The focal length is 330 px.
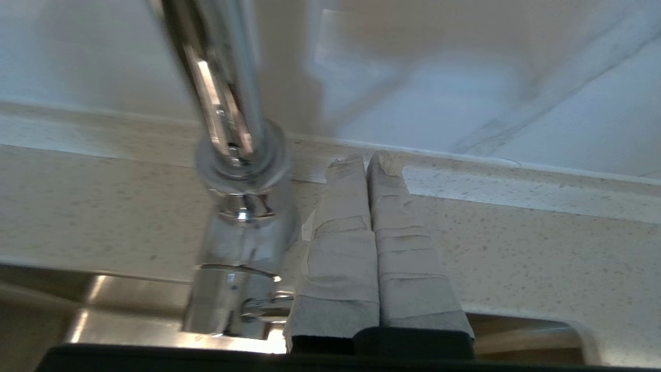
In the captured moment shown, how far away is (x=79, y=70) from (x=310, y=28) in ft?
0.502

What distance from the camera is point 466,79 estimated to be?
191 millimetres

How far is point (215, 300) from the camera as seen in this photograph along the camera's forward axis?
171 mm

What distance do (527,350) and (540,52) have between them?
25.7cm

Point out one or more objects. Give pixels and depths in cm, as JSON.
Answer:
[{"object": "thin lever", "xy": [266, 305], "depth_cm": 17.9}]

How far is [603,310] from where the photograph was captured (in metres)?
0.249

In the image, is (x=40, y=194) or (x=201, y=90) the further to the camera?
(x=40, y=194)

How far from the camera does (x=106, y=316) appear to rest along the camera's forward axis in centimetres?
42.5

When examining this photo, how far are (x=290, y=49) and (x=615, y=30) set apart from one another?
0.162 meters

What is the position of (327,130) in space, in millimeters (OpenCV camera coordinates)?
(-3, -40, 238)

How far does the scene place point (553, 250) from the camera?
0.886ft

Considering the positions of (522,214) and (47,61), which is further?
(522,214)

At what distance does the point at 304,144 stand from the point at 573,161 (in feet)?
0.661

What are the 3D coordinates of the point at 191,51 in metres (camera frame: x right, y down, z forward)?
(-0.044, -0.043, 0.104)

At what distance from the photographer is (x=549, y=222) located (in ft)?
0.920

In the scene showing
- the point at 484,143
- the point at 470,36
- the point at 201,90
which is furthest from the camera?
the point at 484,143

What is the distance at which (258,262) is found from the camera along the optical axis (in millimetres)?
184

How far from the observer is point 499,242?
0.888 ft
